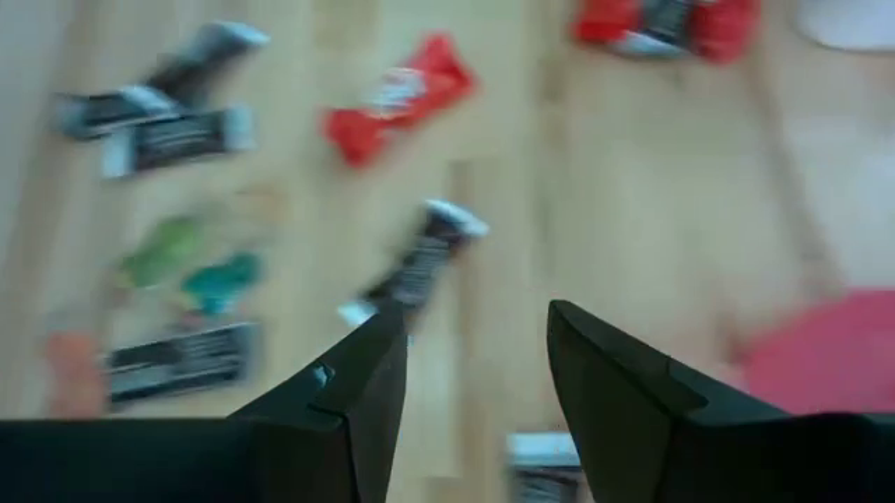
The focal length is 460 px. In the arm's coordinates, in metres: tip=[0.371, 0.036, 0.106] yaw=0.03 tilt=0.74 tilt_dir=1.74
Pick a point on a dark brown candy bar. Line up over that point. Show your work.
Dark brown candy bar: pixel (160, 144)
Where the gripper would land: (497, 372)
Error right in the picture ≈ -0.182 m
Error up in the picture ≈ 0.124 m
Picture right, in the arm's axes = (cos(yaw), sin(yaw)) = (cos(0.03), sin(0.03)) = (1.000, 0.030)
Picture up, in the arm's axes = (-sin(yaw), cos(yaw)) = (-0.030, 1.000)
Move = error right · picture right + error up · picture up = -0.182 · (1.000, 0.030) + 0.124 · (-0.030, 1.000) = (-0.186, 0.119) m
New position = tip + move = (0.371, 0.036) + (-0.186, 0.119) = (0.185, 0.155) m
Length of the move = √((-0.186)² + 0.119²) = 0.221 m
Lined up already (within 0.02 m)? 0.221 ≥ 0.02, so no
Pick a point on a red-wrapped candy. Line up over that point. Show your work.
Red-wrapped candy: pixel (424, 84)
Where the gripper would land: (497, 372)
Error right in the picture ≈ -0.032 m
Error up in the picture ≈ 0.145 m
Picture right, in the arm's axes = (cos(yaw), sin(yaw)) = (cos(0.03), sin(0.03)) = (1.000, 0.030)
Picture up, in the arm's axes = (-sin(yaw), cos(yaw)) = (-0.030, 1.000)
Move = error right · picture right + error up · picture up = -0.032 · (1.000, 0.030) + 0.145 · (-0.030, 1.000) = (-0.036, 0.144) m
New position = tip + move = (0.371, 0.036) + (-0.036, 0.144) = (0.335, 0.180) m
Length of the move = √((-0.036)² + 0.144²) = 0.148 m
Lined up already (within 0.02 m)? 0.148 ≥ 0.02, so no
